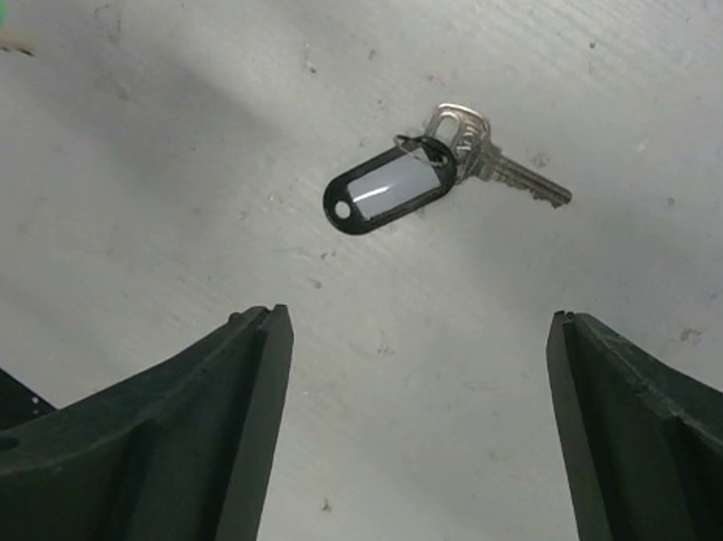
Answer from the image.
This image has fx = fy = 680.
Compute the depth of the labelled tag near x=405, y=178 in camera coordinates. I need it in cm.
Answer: Roughly 22.8 cm
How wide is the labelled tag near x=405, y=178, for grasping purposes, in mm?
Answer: Roughly 22 mm
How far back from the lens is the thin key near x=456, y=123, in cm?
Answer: Roughly 22.2 cm
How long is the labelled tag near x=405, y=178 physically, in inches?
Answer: Roughly 1.9 in
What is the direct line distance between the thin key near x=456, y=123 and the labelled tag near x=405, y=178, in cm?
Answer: Roughly 2.5 cm
